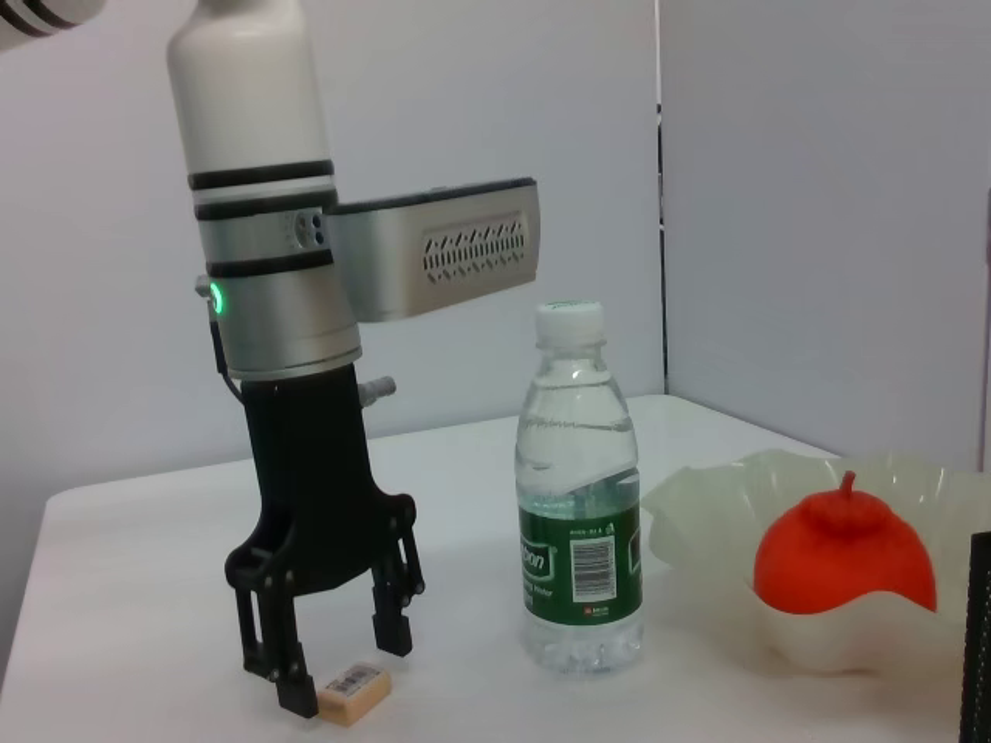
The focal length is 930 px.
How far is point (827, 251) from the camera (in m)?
0.745
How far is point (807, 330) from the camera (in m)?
0.782
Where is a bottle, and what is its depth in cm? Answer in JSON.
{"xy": [579, 493], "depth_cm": 43.1}
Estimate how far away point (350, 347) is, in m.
0.397
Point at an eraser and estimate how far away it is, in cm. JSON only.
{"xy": [355, 691], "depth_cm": 43.3}
